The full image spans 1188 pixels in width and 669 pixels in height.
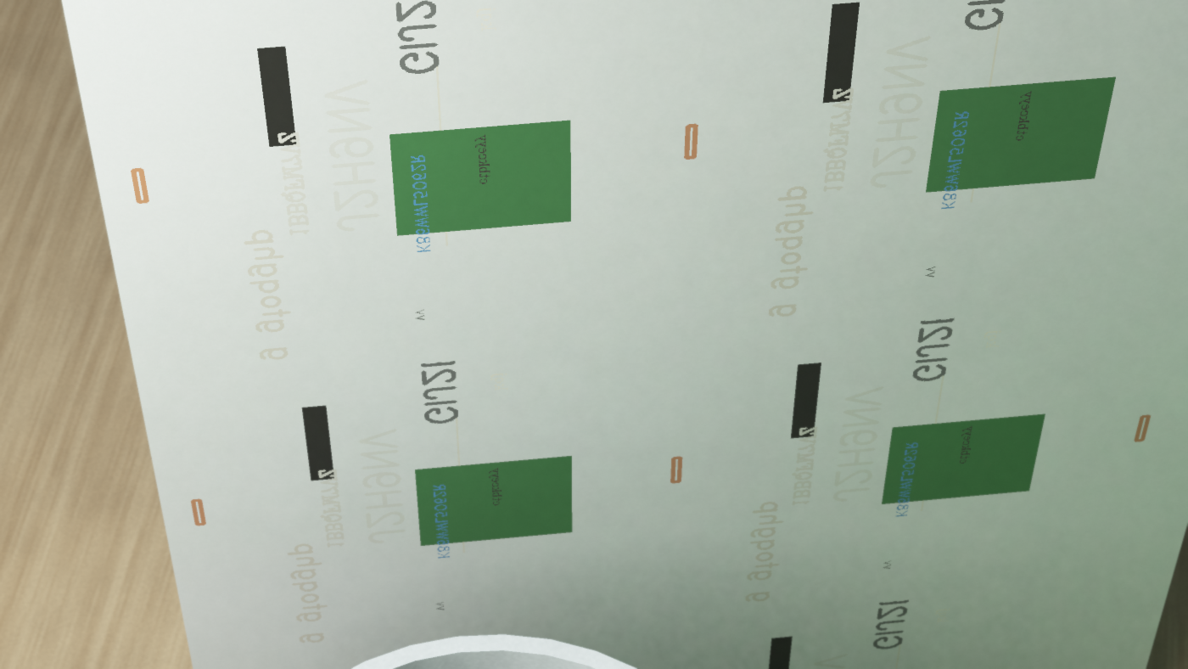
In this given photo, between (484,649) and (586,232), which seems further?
(484,649)

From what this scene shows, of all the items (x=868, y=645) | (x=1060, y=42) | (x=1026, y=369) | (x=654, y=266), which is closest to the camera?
(x=1060, y=42)

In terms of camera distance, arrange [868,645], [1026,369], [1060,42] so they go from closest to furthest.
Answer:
[1060,42]
[1026,369]
[868,645]

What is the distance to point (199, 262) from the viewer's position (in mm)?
407

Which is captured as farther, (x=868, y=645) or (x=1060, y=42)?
(x=868, y=645)

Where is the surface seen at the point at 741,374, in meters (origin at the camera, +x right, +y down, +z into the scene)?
(0.023, 0.006, 0.441)

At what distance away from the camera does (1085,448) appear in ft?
1.533

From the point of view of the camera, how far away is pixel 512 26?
0.377 metres

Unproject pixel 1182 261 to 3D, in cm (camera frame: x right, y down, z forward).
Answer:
(9.1, -1.1, 43.2)

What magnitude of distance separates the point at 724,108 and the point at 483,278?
0.048m

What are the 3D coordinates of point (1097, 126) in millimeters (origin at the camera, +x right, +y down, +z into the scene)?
(73, -30, 406)

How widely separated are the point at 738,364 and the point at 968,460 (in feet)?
0.166

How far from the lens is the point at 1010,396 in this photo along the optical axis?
1.489 ft

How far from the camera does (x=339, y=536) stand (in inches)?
18.21

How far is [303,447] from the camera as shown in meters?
0.443

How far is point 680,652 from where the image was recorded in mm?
502

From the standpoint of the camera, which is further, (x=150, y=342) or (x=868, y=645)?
(x=868, y=645)

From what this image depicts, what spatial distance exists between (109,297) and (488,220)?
218mm

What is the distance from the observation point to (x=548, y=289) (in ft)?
1.378

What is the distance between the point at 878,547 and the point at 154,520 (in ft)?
0.533

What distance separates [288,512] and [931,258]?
113mm

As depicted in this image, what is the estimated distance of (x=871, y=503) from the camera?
18.61 inches

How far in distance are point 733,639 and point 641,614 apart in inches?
0.79
